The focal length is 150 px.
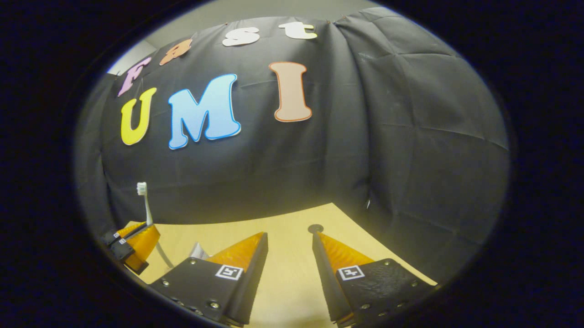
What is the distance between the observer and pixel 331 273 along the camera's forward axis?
6.6 centimetres

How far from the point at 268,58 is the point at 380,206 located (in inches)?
36.57

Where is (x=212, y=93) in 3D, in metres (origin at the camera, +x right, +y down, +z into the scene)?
(-0.315, -0.332, 0.446)

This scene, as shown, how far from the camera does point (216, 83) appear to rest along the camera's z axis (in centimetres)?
43.8

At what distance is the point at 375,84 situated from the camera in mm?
473

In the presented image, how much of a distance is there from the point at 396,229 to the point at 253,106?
867 millimetres

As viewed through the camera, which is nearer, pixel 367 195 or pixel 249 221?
pixel 249 221

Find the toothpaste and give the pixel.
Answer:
[199,250]

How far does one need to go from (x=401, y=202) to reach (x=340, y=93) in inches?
23.94

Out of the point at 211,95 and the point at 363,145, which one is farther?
the point at 363,145

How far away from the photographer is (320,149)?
597 mm

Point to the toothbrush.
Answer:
(146,205)

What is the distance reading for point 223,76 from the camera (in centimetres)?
43.5

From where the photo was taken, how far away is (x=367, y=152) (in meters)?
0.617

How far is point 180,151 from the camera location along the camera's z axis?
463 millimetres

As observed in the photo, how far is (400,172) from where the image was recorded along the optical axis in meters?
0.488

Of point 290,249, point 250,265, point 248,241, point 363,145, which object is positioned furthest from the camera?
point 363,145

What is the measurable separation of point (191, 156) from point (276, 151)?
34.8cm

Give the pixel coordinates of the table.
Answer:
[283,291]

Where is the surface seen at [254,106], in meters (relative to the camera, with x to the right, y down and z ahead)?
(-0.141, -0.259, 0.489)
